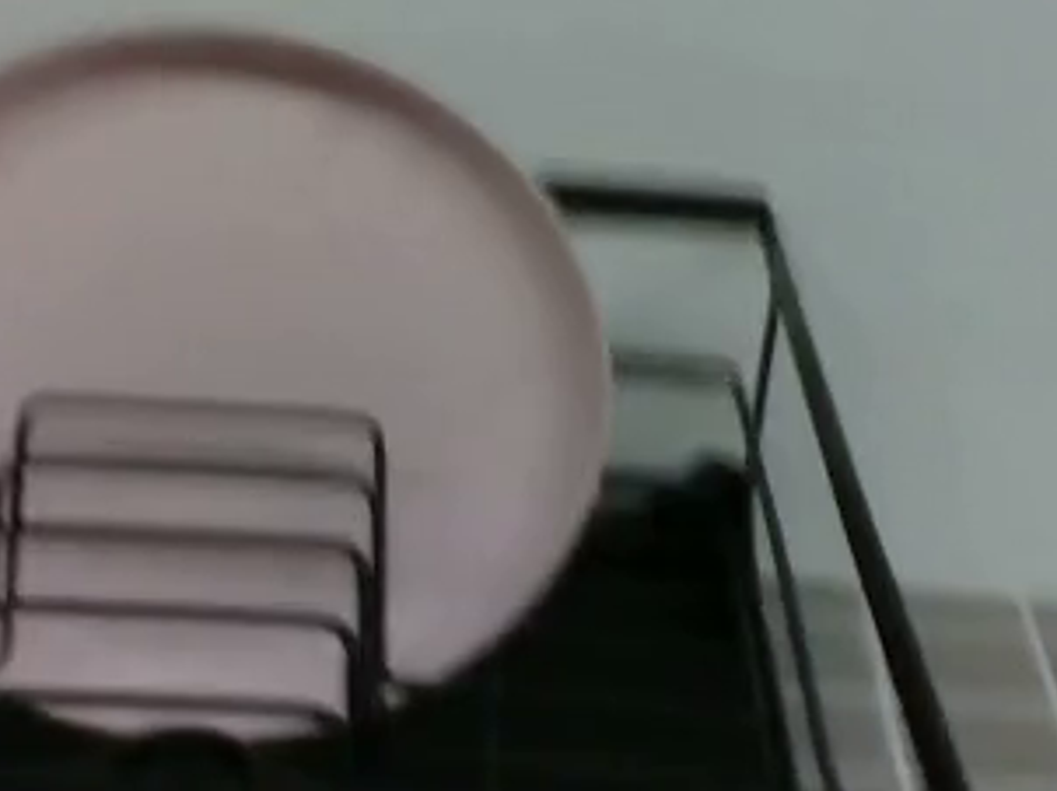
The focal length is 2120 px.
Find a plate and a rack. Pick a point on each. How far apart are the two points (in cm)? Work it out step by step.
Plate: pixel (215, 253), depth ~ 48.1 cm
Rack: pixel (526, 775), depth ~ 46.5 cm
Difference in the image plane ~ 13.5 cm
Depth difference = 48.1 - 46.5 = 1.6 cm
Total distance = sqrt(difference in the image plane**2 + depth difference**2) = sqrt(13.5**2 + 1.6**2) = 13.6 cm
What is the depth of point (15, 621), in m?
0.485
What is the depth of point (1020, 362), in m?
0.587
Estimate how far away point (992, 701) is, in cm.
50.7
